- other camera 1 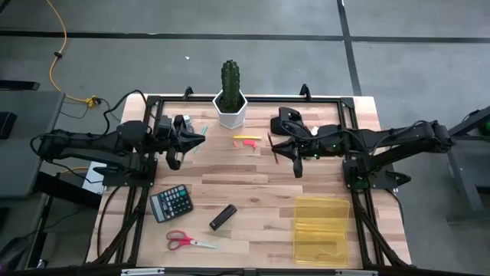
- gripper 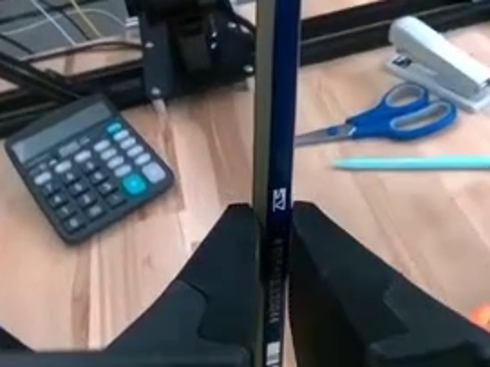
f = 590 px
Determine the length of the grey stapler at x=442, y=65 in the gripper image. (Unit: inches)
It's 4.9 inches long.
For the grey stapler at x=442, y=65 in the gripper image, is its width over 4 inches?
No
